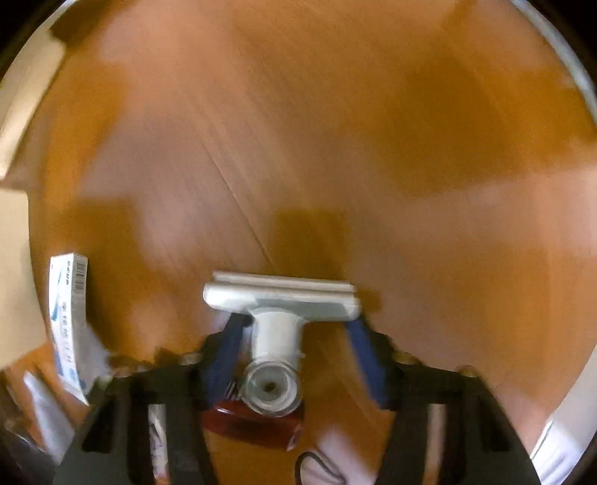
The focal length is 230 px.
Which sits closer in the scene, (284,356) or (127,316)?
(284,356)

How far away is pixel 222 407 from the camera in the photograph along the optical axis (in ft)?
0.284

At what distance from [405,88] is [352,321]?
139mm

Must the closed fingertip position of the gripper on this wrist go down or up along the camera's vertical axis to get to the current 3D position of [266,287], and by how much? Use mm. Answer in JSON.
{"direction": "up", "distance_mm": 21}

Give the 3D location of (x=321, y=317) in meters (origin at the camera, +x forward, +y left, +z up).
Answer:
(0.096, -0.011, -0.028)

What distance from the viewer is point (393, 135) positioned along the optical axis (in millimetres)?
104

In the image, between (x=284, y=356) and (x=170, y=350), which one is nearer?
(x=284, y=356)

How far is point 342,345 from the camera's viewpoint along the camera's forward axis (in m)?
0.113

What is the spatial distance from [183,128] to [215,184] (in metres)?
0.045

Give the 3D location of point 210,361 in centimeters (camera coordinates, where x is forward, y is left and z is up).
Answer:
(7.3, 3.0, -4.0)

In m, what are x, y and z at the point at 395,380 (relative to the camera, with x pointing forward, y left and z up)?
(0.066, -0.035, -0.045)

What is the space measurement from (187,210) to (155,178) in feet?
0.106

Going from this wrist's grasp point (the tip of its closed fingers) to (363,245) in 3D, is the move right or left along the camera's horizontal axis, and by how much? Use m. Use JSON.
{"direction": "right", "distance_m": 0.032}

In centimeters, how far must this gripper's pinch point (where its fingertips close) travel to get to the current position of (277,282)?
3.8

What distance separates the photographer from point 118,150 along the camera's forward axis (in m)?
0.114

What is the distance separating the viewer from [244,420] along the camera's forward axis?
3.35 inches

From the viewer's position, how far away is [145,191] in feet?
0.374

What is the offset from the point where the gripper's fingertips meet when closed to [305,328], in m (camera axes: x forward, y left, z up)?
(-0.015, -0.004, -0.003)

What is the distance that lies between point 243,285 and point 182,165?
78 millimetres

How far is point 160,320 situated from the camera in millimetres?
116

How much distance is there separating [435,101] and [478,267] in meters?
0.108

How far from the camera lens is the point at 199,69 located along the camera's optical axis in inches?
4.26

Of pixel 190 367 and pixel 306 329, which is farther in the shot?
pixel 306 329

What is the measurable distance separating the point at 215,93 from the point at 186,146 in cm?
3.8

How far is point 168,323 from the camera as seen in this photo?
0.116 metres
